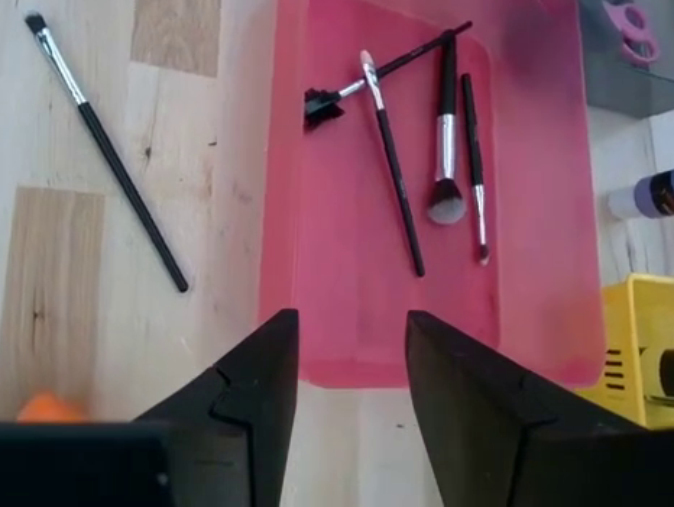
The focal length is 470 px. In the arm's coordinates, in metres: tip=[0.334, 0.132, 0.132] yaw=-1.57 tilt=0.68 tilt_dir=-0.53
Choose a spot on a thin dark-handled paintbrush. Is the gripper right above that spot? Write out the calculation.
Thin dark-handled paintbrush: pixel (35, 21)
Spot straight below the gripper: (221, 340)
Offset right in the image ≈ -0.100 m
Offset up in the image ≈ 0.150 m
Image right, in the arm's axes = (cos(yaw), sin(yaw)) = (cos(-1.57), sin(-1.57)) = (0.001, -1.000)
Image up, in the arm's axes = (-sin(yaw), cos(yaw)) = (1.000, 0.001)
Move = offset right · image right + offset up · image up = -0.100 · (0.001, -1.000) + 0.150 · (1.000, 0.001) = (0.150, 0.100) m
Goal = tip + move = (0.334, 0.132) + (0.150, 0.100) = (0.484, 0.232) m
Length of the move = √(0.150² + 0.100²) = 0.180 m
Lined up (within 0.02 m)? 0.180 ≥ 0.02, so no
